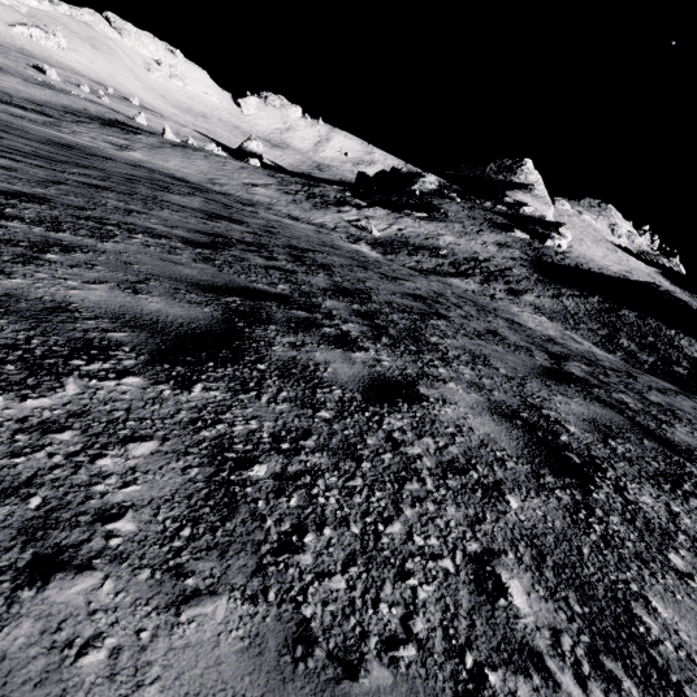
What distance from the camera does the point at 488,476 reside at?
6.21 feet

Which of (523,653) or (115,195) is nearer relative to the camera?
(523,653)

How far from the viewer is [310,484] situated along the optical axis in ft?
4.49

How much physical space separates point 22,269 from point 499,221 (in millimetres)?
53822

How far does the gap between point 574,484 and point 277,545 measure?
175cm

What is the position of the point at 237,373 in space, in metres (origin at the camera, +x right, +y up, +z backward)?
(-0.55, -0.13, -2.04)

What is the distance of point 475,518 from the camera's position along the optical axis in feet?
4.98

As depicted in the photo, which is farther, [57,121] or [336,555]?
[57,121]

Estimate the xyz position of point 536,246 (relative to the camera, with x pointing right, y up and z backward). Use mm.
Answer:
(19301, 10397, -44111)

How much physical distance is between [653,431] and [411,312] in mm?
3453

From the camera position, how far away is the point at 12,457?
1.03 metres

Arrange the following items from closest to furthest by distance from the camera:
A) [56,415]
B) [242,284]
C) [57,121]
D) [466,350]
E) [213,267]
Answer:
[56,415]
[242,284]
[213,267]
[466,350]
[57,121]

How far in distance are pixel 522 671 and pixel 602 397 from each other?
4.93 m

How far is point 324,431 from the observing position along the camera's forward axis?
5.81 ft

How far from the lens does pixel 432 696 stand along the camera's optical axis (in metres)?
0.81

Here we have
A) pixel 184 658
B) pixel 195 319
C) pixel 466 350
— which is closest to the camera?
pixel 184 658

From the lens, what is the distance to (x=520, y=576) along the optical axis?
4.20ft

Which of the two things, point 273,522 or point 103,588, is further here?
point 273,522

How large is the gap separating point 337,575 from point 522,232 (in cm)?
5128

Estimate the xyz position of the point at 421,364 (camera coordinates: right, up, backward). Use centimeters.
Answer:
(62, -14, -353)

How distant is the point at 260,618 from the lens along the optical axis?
845 millimetres

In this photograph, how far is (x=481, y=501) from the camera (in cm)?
165

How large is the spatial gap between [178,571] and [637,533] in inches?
77.4
